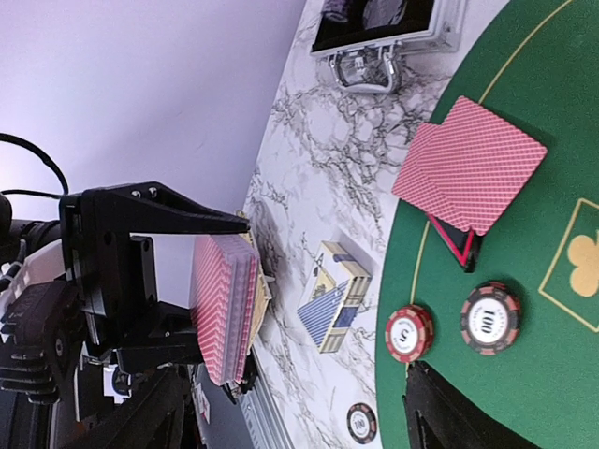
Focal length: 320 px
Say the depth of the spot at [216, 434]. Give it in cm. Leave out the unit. 64.0
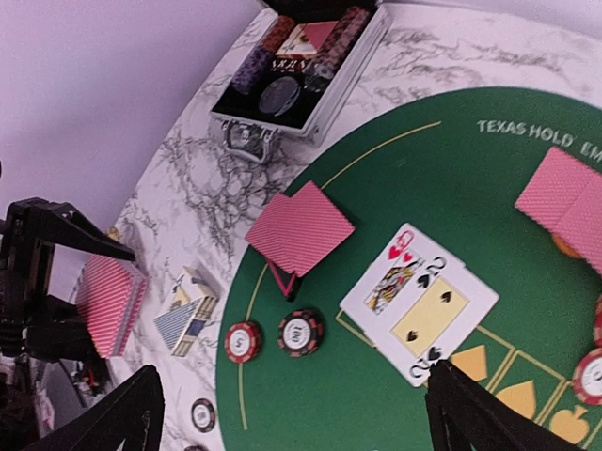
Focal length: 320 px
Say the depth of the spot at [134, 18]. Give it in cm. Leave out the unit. 47.0
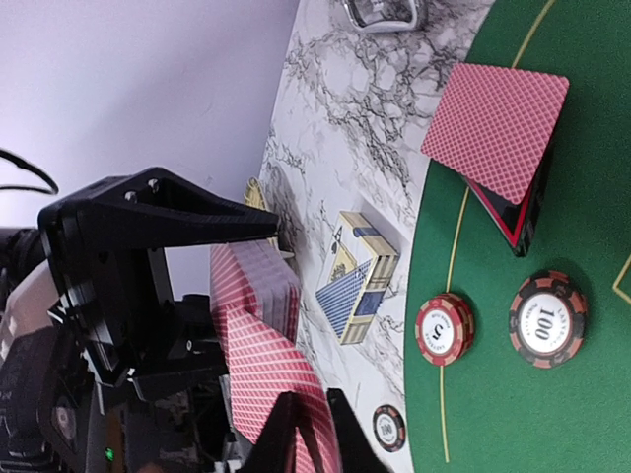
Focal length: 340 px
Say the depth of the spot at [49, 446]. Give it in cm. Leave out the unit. 6.2
